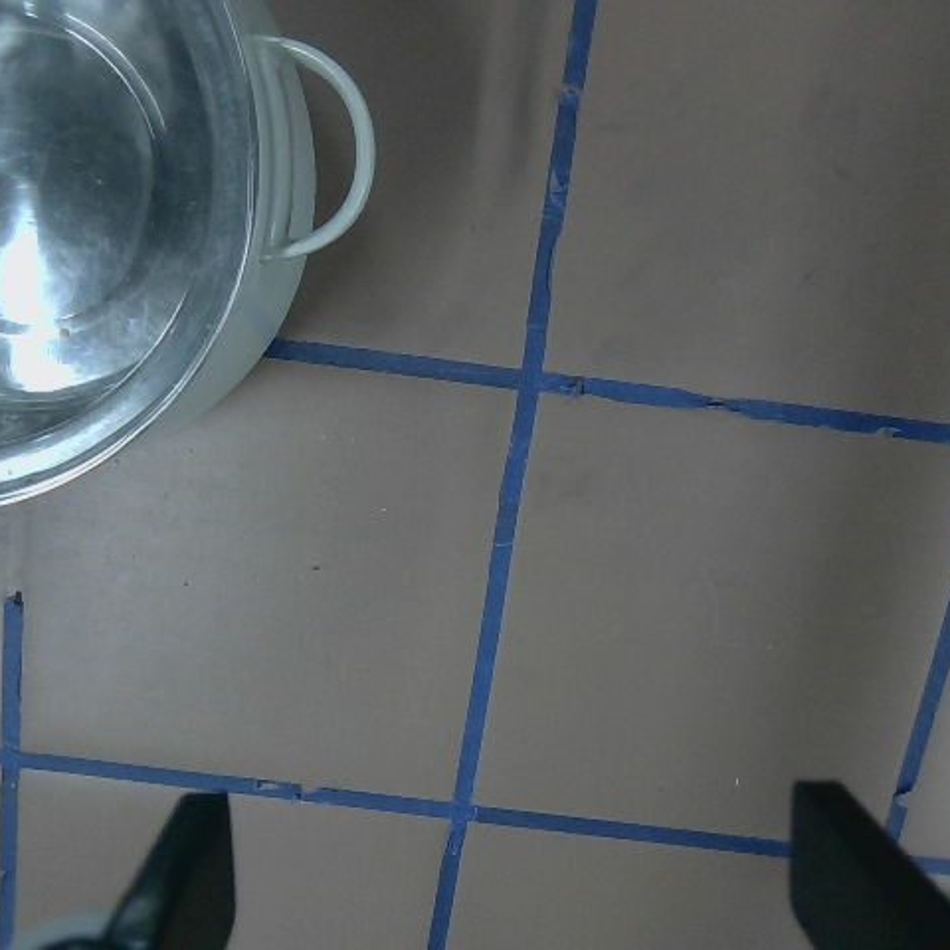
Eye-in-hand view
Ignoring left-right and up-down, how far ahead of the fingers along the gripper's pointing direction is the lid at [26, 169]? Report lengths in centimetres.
21.8
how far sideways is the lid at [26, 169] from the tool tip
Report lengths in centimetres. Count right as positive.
-17.4
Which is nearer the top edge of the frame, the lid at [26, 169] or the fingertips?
the lid at [26, 169]
